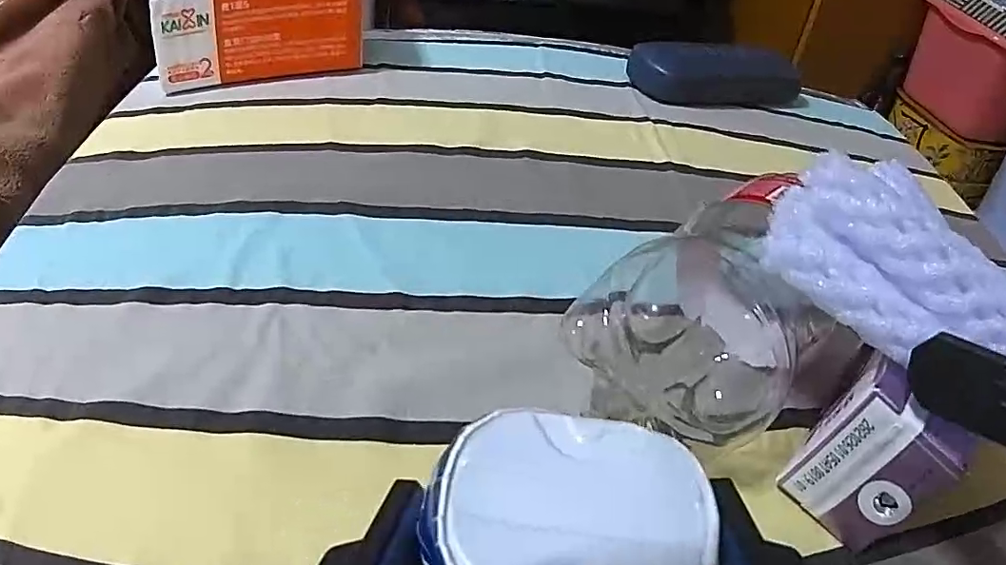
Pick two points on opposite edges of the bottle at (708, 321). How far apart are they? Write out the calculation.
Real size ≈ 5.3 cm
Opposite edges: (661, 237), (766, 424)
Size in the image = √((766 - 661)² + (424 - 237)²) = 214 px
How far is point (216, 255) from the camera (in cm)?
19.0
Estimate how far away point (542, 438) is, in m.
0.10
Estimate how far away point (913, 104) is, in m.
0.85
